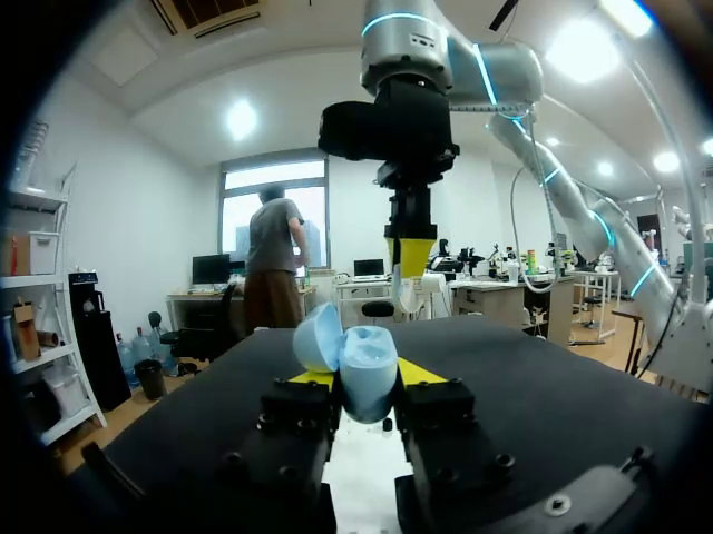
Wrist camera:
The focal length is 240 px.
> Point to any case, then give the depth in metres.
(367, 358), 0.10 meters
